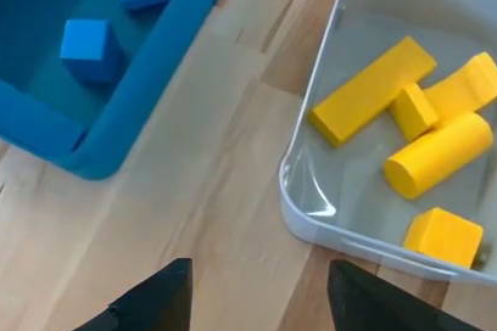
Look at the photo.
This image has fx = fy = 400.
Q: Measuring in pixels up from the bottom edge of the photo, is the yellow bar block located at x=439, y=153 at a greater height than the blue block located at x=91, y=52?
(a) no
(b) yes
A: a
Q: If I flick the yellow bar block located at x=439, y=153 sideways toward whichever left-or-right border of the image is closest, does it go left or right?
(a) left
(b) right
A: b
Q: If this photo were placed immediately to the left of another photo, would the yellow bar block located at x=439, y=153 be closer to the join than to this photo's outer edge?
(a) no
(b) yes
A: b
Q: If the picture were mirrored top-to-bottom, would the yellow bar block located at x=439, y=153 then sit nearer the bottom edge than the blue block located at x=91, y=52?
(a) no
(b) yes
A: a
